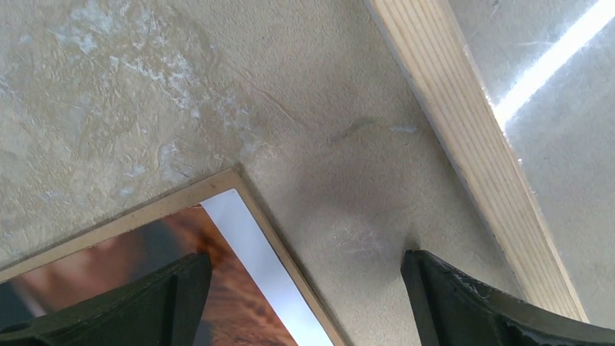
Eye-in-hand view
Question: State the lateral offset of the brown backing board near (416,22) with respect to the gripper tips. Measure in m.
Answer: 0.035 meters to the right

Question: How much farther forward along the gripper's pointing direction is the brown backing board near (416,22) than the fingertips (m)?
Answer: 0.029 meters

